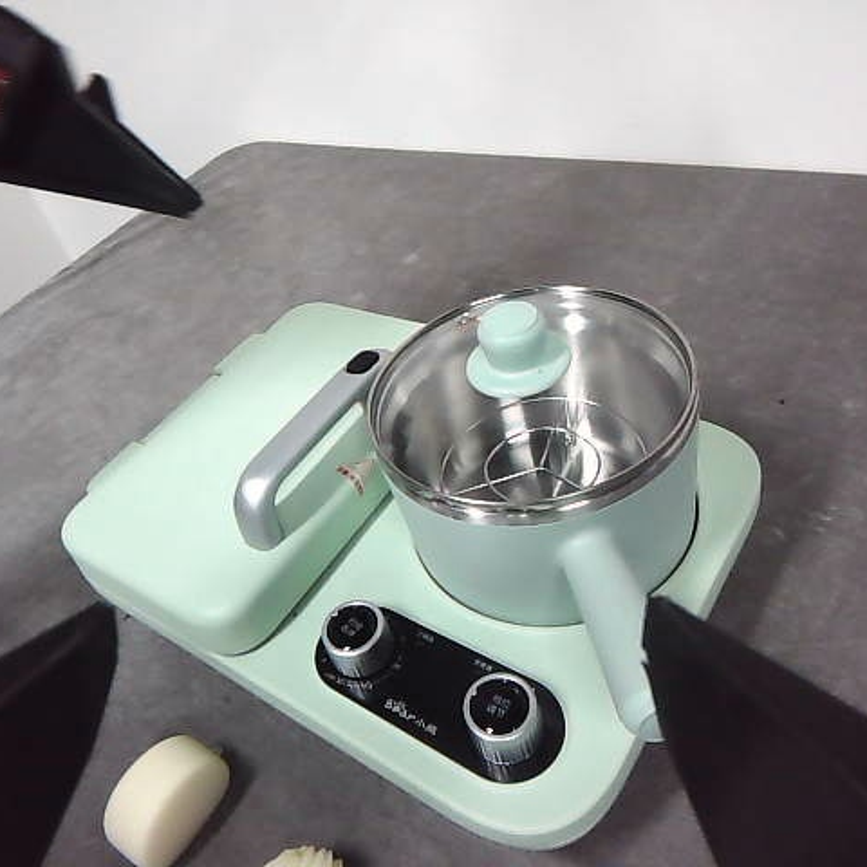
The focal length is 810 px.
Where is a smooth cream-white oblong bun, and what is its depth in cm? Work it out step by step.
Position in the image: (170, 790)
Edges: (124, 772), (201, 827)
Span in pixels = sqrt((201 - 124)^2 + (827 - 772)^2) = 95 px
Actual span: about 4.9 cm
Depth = focal length * actual span / span in pixels = 810 * 4.9 / 95 = 41.8 cm
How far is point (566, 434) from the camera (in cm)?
41.0
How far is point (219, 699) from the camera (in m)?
0.482
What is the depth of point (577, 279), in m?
0.694
